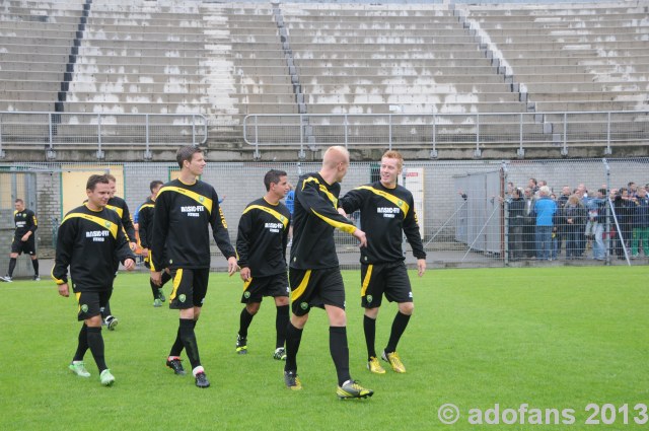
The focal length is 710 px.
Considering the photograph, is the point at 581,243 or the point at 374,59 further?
the point at 374,59

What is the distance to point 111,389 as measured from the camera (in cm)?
637

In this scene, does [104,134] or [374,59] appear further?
[374,59]

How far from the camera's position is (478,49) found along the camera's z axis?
99.8 ft

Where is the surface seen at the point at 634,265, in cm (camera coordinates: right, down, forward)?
(789, 127, 1812)

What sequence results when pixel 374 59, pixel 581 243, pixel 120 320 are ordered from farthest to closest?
pixel 374 59 → pixel 581 243 → pixel 120 320

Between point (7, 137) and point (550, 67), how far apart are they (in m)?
20.8

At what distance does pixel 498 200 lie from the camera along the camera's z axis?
1838 centimetres

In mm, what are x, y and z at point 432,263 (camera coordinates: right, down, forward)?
(2819, 1244, 18578)

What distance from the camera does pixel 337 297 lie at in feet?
20.2

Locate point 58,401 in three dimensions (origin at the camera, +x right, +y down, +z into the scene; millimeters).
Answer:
(-2246, 1566, 6004)

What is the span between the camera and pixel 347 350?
606 cm

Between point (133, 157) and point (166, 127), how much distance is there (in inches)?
69.9

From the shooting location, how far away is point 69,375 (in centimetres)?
692

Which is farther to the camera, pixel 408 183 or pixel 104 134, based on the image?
pixel 104 134

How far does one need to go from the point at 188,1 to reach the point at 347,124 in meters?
13.5

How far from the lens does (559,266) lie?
59.6ft

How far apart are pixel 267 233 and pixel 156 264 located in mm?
1618

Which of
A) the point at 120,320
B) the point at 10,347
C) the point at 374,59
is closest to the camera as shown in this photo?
the point at 10,347

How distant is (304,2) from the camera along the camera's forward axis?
33.8 m

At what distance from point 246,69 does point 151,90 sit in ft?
13.1

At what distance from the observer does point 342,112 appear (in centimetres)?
2645

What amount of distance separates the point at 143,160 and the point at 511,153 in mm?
11987
